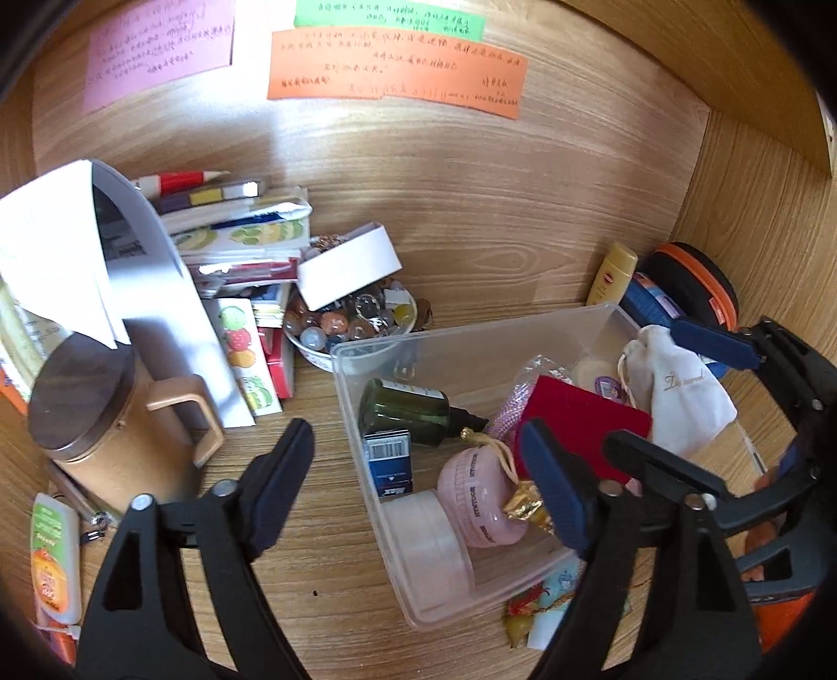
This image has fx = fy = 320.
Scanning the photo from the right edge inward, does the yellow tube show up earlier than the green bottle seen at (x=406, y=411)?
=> yes
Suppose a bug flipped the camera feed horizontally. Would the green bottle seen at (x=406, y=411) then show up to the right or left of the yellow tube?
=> right
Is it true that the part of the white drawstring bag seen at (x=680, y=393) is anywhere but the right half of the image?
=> no
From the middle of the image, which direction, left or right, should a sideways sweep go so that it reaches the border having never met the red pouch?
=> left
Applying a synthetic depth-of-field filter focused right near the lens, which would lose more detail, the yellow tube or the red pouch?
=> the yellow tube
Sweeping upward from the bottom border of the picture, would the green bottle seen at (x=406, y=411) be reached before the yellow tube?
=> yes
